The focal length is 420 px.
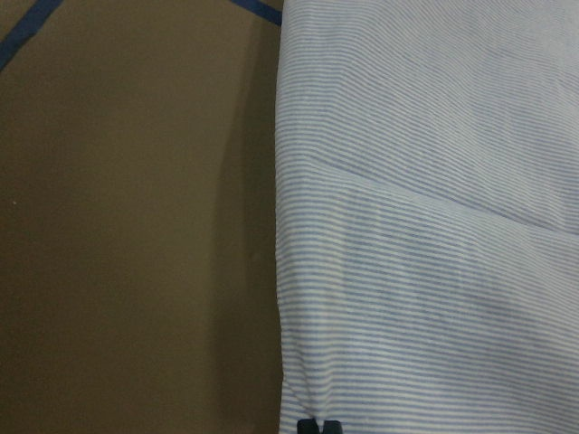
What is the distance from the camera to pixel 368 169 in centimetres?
19.8

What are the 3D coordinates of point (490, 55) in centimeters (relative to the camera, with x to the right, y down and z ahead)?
(13.0, -10.6, 27.1)

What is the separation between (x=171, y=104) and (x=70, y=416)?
141 millimetres

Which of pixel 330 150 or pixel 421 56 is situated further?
pixel 421 56

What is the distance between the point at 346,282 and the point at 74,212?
11.9cm

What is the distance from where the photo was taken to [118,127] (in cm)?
19.5

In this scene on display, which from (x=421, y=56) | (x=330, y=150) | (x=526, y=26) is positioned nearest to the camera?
(x=330, y=150)

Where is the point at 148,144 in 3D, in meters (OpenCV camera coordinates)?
(-0.066, -0.035, 0.197)

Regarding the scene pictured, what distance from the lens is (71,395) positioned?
15.8 cm

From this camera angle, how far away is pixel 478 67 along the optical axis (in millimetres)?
264

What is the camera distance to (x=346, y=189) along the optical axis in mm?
187

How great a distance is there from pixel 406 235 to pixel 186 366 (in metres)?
0.110

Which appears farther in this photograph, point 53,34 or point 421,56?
point 421,56

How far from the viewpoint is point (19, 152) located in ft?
0.590

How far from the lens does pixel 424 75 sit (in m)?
0.243

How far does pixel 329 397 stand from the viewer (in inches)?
6.15

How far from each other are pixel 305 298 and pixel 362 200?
5.5 cm

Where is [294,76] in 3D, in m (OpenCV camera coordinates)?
(0.002, -0.070, 0.207)

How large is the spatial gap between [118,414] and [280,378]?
65mm

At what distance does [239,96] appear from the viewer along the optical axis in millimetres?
218

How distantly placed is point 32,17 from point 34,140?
65 mm

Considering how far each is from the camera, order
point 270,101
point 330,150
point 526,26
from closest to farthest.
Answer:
point 330,150, point 270,101, point 526,26

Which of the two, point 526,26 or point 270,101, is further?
point 526,26
